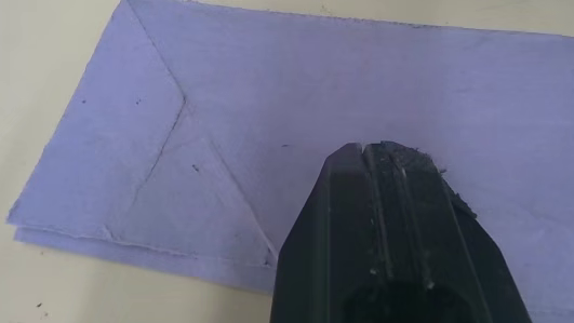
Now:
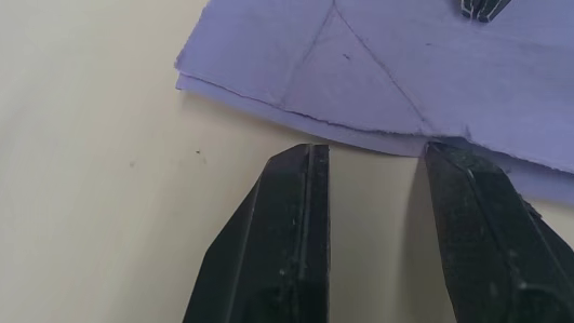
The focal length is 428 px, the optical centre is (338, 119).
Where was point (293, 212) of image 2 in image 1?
on the gripper
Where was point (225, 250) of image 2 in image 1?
on the gripper
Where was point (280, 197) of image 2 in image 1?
on the gripper
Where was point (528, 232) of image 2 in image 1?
on the gripper
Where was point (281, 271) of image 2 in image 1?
on the gripper
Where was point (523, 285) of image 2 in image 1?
on the gripper
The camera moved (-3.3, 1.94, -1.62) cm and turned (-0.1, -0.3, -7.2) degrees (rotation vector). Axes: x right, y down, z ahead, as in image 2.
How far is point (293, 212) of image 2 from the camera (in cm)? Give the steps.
In image 1: it moves with the camera, so can't triangulate
Estimated depth ≈ 6.6 cm
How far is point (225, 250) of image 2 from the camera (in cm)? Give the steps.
In image 1: it moves with the camera, so can't triangulate
Estimated depth ≈ 6.4 cm
